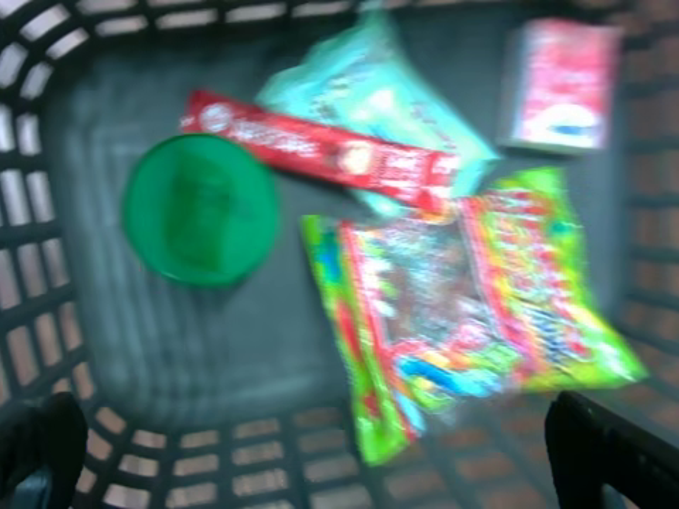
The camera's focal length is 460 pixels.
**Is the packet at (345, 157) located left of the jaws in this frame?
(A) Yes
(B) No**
(B) No

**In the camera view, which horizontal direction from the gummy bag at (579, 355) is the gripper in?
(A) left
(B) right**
(A) left

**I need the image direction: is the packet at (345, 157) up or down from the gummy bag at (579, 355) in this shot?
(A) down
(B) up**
(B) up

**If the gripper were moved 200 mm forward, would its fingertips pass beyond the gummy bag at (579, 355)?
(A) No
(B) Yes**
(B) Yes

